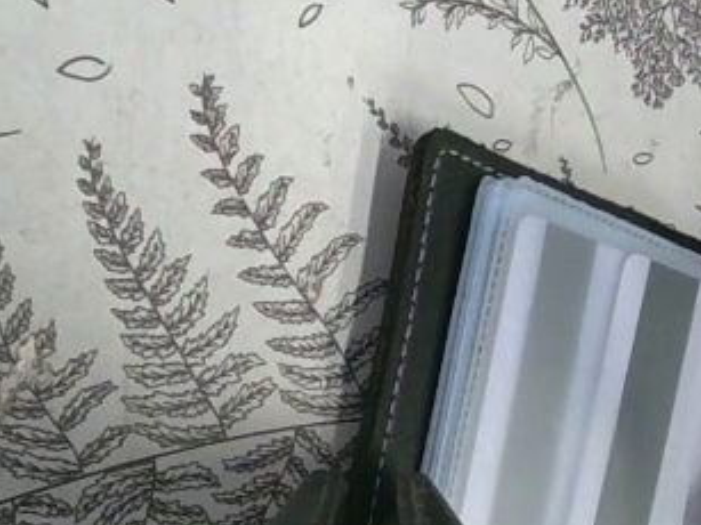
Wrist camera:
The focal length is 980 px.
Compare the depth of the spot at pixel (37, 441) and the spot at pixel (569, 341). Which is farther?
spot at pixel (569, 341)
Depth estimate for the spot at pixel (140, 3), please. [cm] Number only.
13.6
Distance of the spot at pixel (49, 332) relative to the spot at pixel (37, 441) (cm)? Number only.
1.4
Where along the depth axis is the spot at pixel (238, 195), counting from the camera (cm)? Number only.
14.3
So which is further, the spot at pixel (49, 332) or the spot at pixel (544, 370)?
spot at pixel (544, 370)
If you stretched a string from the spot at pixel (569, 341) straight to the spot at pixel (238, 195), how long would it be (cm)? Number only.
6.2
Depth reading at the spot at pixel (227, 421) (cm)? Number only.
14.0
Judging from the image, how far is the spot at pixel (140, 3) from the spot at pixel (544, 370) (cm)? Number only.
8.4
